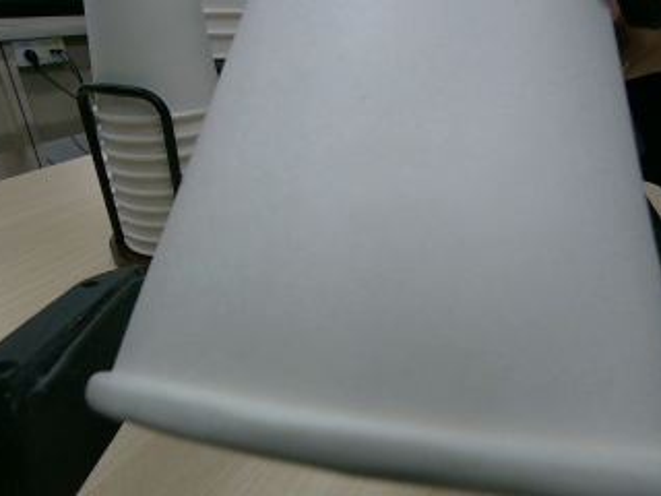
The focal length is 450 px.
Q1. Need depth of the spot at pixel (544, 364) from the camera.
A1. Depth: 2.4 inches.

Q2. Say how far the spot at pixel (67, 455) is from the spot at pixel (463, 242).
A2. About 3.1 inches.

Q3. What distance is the spot at pixel (164, 410) from the camera at?
A3. That's 2.5 inches.

Q4. The spot at pixel (85, 296) — depth?
A4. About 3.6 inches.

Q5. Judging from the image, how far is the spot at pixel (164, 410) from the spot at pixel (234, 389)?
A5. Roughly 0.4 inches.

Q6. Check: the spot at pixel (67, 455) nearer than 4.3 inches to camera?
A6. Yes

